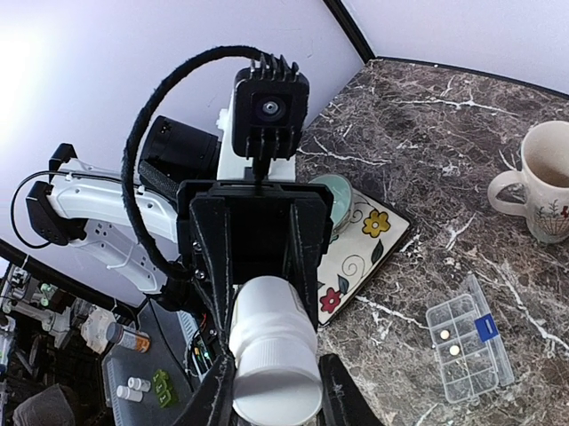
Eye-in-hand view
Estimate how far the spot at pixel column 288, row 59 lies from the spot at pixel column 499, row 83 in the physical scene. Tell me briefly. Best guess: 49.8 centimetres.
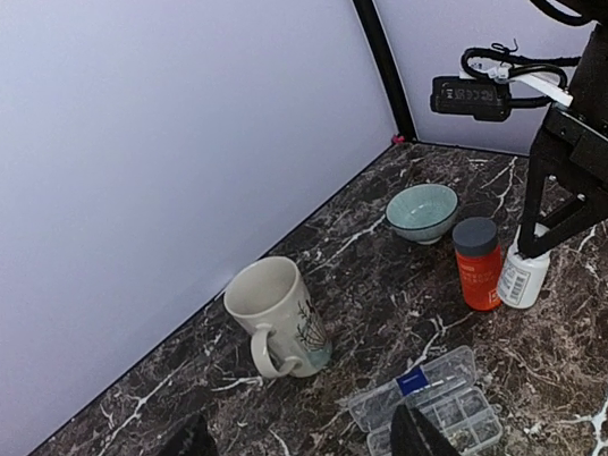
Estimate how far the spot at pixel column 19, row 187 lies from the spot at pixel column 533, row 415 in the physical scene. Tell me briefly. Best guess: 71.1 centimetres.
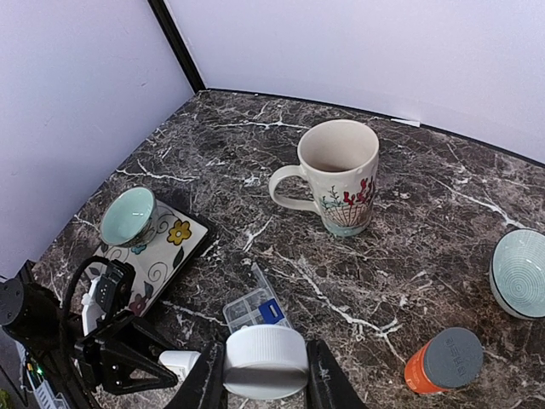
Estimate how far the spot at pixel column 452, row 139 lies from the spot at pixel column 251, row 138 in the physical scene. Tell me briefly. Best guess: 39.7 centimetres.
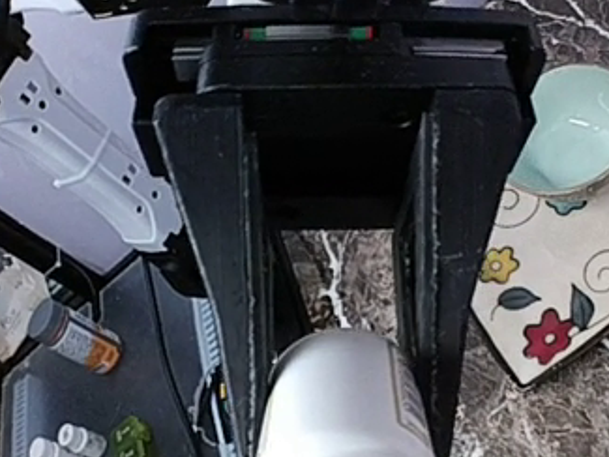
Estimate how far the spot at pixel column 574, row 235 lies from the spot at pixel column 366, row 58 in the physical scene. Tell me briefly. Best guess: 37.1 centimetres.
